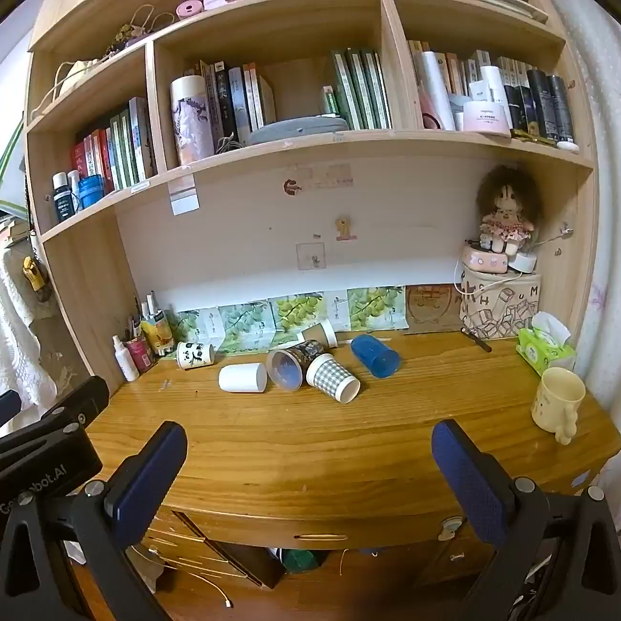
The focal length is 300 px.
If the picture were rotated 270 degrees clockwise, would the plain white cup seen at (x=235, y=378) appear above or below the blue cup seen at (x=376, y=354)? below
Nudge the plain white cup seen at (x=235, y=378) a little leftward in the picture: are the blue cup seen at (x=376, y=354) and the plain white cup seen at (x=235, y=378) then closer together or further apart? further apart
